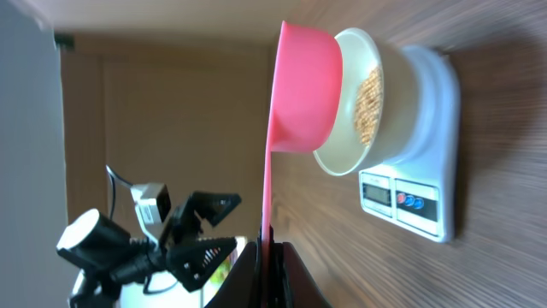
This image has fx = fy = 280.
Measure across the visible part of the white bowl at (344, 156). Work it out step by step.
Physical size ≈ 12.9 cm
Edges: (358, 170), (382, 42)
Apparent size = √((382 − 358)² + (170 − 42)²) = 130 px
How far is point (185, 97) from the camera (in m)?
1.013
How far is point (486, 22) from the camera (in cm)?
25.8
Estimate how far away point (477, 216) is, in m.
0.264
